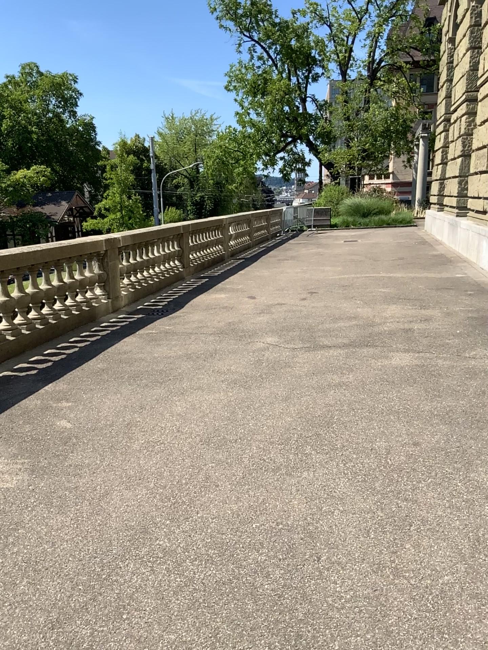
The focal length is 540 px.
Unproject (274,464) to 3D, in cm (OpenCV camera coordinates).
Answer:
(18, 83, 305)

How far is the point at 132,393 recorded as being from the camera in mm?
4312

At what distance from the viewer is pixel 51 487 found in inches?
115

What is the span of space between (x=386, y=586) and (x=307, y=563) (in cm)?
32

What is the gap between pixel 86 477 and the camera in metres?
3.01

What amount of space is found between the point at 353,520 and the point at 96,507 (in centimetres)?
126

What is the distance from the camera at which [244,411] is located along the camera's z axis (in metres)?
3.83

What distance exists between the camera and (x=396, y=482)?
2793mm

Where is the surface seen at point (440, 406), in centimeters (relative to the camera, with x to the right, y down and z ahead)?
(136, 61, 375)

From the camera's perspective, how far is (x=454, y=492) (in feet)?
8.78

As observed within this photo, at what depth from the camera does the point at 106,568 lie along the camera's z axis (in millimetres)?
2250

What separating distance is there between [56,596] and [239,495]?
97 cm

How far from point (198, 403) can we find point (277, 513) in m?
1.54

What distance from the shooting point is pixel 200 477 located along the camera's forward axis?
9.65 feet

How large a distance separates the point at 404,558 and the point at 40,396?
3.25m

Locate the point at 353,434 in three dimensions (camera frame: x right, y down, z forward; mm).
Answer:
(693, 732, 3398)

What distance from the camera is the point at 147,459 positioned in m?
3.18
